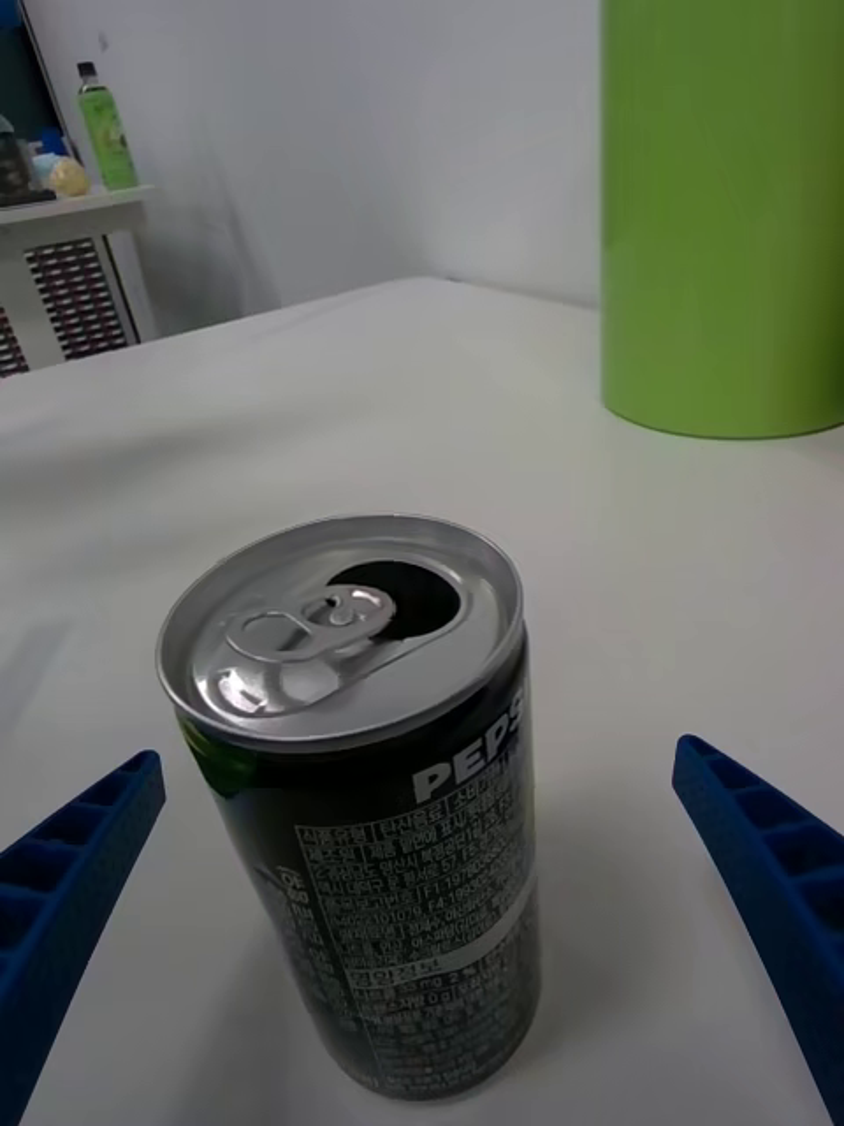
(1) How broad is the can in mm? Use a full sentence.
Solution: Edge to edge, the can spans 45 millimeters.
